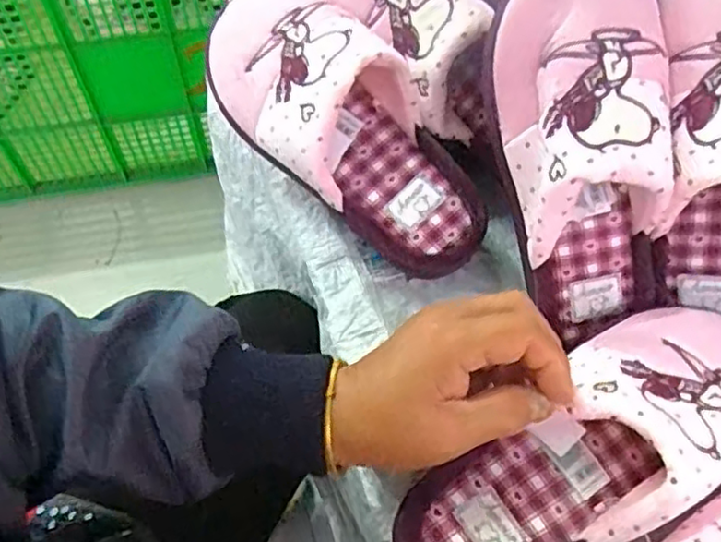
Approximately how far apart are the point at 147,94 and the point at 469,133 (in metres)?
0.708

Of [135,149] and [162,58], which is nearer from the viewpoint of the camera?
[162,58]

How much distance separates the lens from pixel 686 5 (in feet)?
1.239

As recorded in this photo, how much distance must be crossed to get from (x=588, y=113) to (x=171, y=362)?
248 mm

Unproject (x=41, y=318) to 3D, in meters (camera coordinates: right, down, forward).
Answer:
(-0.154, 0.023, 0.316)

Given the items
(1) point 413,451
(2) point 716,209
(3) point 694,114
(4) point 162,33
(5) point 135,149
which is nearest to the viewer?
(1) point 413,451

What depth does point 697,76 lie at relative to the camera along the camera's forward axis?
36.7cm

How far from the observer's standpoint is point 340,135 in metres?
0.423

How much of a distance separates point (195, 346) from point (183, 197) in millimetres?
812

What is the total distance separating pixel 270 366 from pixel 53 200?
891mm

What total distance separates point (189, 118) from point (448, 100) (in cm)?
70.0

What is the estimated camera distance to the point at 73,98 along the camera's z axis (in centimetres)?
98.6

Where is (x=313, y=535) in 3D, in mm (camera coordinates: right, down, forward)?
(-63, 346, 858)

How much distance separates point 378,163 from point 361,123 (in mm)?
29

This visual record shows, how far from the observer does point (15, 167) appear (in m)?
1.065

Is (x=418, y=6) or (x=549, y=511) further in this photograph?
(x=418, y=6)

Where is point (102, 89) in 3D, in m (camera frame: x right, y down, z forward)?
(-0.384, -0.270, 0.985)

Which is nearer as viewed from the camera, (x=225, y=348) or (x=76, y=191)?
(x=225, y=348)

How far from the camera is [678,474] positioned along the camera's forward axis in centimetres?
30.6

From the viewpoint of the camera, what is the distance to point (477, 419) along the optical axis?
320 millimetres

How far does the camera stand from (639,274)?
1.365 feet

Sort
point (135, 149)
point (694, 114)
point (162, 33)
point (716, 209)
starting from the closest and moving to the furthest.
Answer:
point (694, 114) < point (716, 209) < point (162, 33) < point (135, 149)

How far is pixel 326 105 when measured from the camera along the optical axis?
0.406 metres
